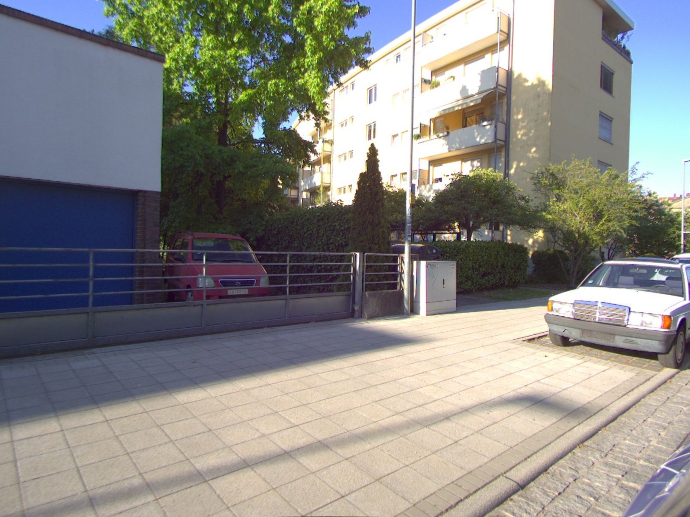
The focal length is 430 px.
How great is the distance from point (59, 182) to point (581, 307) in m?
9.28

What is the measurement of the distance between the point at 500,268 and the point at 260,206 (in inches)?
317

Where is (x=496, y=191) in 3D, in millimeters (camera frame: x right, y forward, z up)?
(4797, 13712, 2050)

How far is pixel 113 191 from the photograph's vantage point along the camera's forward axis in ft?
26.8

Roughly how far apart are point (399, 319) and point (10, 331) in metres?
5.89

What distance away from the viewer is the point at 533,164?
71.8 ft

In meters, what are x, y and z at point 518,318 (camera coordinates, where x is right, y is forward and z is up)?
(3.49, 8.78, -1.17)

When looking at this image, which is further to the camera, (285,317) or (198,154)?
(198,154)

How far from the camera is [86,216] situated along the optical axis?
7.86 metres

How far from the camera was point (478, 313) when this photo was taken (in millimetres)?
9298

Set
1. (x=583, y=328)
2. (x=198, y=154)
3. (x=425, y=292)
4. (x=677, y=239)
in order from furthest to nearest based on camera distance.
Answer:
(x=677, y=239) → (x=198, y=154) → (x=425, y=292) → (x=583, y=328)

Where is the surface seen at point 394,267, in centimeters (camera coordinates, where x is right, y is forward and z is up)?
(113, 982, -20)

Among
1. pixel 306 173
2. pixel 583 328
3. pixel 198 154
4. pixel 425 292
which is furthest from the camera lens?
pixel 306 173

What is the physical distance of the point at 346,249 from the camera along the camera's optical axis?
368 inches

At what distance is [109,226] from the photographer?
8.12 meters

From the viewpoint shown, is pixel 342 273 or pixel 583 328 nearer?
pixel 583 328

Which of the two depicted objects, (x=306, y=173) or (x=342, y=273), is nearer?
(x=342, y=273)

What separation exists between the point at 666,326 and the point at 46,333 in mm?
7738

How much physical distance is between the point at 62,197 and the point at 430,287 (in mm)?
7222

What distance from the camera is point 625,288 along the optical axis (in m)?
6.71

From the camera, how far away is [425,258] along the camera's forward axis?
891cm

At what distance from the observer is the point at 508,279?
14.5 meters

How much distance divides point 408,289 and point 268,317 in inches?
120
